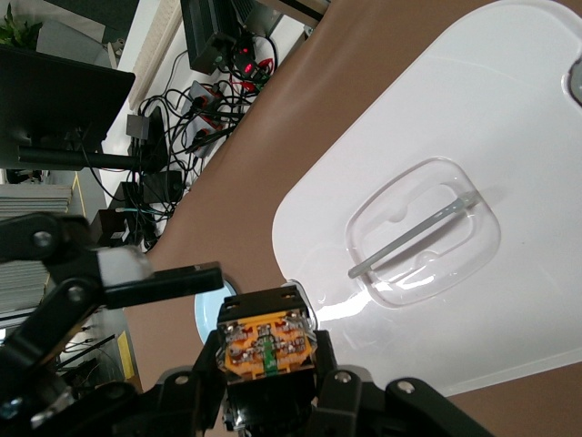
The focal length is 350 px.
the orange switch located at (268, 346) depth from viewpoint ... 5.0 in
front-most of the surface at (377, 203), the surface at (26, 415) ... The surface at (26, 415)
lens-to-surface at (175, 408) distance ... 3.8 in
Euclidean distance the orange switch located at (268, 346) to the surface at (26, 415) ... 3.6 in
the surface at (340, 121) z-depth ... 20.7 in
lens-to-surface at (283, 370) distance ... 4.8 in
